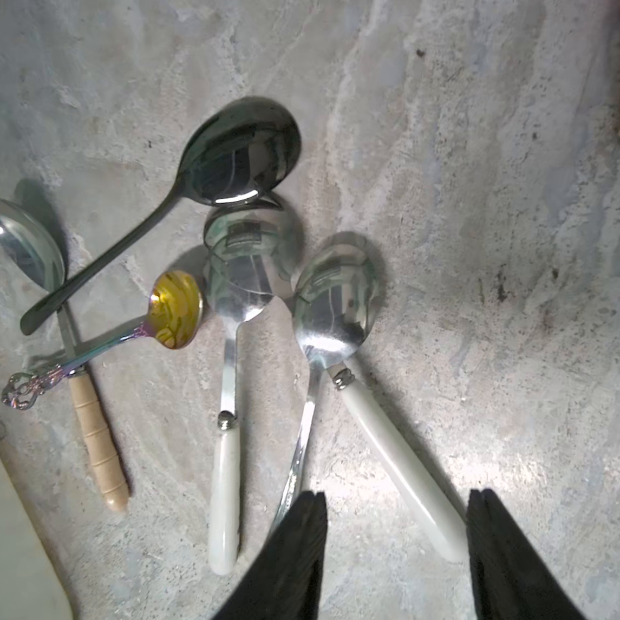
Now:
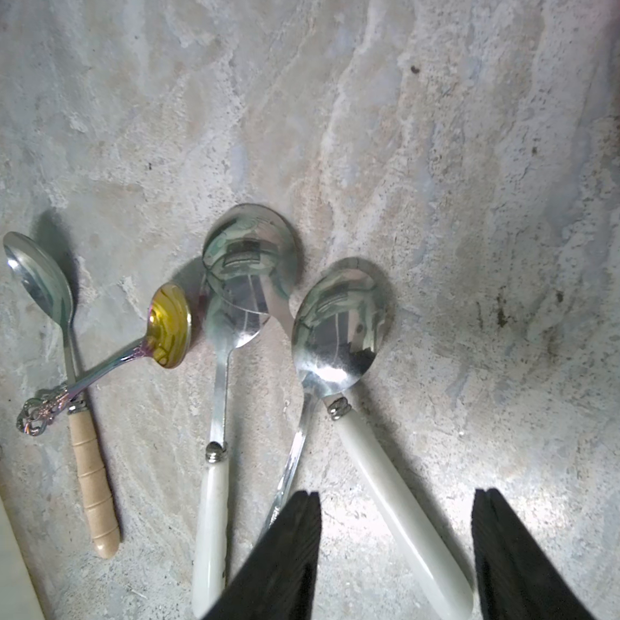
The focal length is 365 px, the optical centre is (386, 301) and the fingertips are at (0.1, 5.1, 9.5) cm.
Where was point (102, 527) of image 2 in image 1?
[110, 482]
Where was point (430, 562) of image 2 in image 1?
[433, 512]
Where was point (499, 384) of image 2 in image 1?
[498, 354]
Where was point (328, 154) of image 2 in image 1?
[335, 135]
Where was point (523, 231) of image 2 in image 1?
[523, 213]
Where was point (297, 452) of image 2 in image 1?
[307, 422]
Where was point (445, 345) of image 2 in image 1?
[449, 319]
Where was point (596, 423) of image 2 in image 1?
[585, 386]
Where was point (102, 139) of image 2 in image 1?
[96, 115]
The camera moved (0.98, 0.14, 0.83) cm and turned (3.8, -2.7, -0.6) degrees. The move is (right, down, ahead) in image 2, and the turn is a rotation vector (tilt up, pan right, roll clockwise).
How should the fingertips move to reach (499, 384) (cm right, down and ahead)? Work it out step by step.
Same point in image 1: (498, 354)
Lens distortion: small
With the camera's turn undone = (498, 354) rotated by (-3.8, 2.7, 0.6) degrees = (518, 381)
Disparity in x = 518 - 499 = 19 px
Pixels from centre = 518 - 386 = 132 px
Depth = (focal length · move right - pixels from centre · move ahead) / disparity = (365 · 0.98 - 132 · 0.83) / 19 = (357.7 - 109.56) / 19 = 248.14 / 19 = 13.1 cm
Right of the camera ≈ 4.0 cm
Down from the camera ≈ 2.8 cm
Offset = (right, down, depth) - fingertips = (4.0, 2.8, 13.1) - (0.1, 5.1, 9.5) = (3.9, -2.3, 3.6) cm
Is that point where the fingertips would close? no
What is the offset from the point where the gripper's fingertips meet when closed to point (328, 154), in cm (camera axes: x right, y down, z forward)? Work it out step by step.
Same point in image 1: (335, 135)
Lens distortion: small
With the camera's turn undone = (335, 135) rotated by (-3.8, 2.7, 0.6) degrees = (355, 164)
Disparity in x = 355 - 328 = 27 px
Pixels from centre = 355 - 386 = -31 px
Depth = (focal length · move right - pixels from centre · move ahead) / disparity = (365 · 0.98 - (-31) · 0.83) / 27 = (357.7 - (-25.73)) / 27 = 383.43 / 27 = 14.2 cm
Right of the camera ≈ -2.3 cm
Down from the camera ≈ -5.3 cm
Offset = (right, down, depth) - fingertips = (-2.3, -5.3, 14.2) - (0.1, 5.1, 9.5) = (-2.4, -10.4, 4.7) cm
Is that point where the fingertips would close? no
